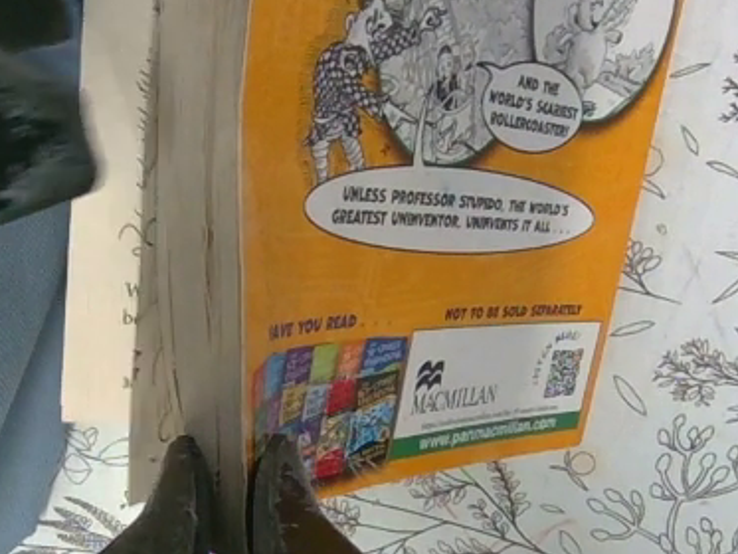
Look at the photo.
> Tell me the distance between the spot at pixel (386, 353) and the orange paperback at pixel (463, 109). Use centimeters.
5.4
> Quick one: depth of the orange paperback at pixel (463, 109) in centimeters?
19.1
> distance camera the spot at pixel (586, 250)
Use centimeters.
22.4
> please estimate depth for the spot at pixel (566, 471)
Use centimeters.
24.8
